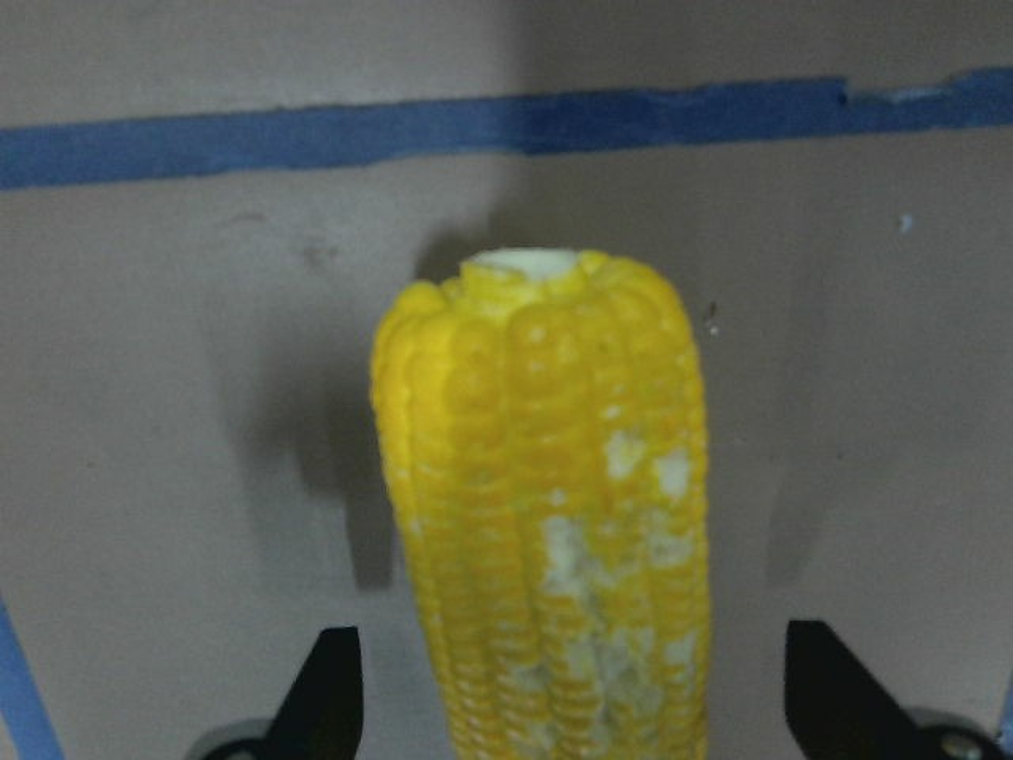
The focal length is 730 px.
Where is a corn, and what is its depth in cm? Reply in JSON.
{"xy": [540, 388], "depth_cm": 9.8}
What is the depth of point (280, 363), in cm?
13.5
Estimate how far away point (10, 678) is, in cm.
15.8
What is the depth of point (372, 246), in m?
0.13
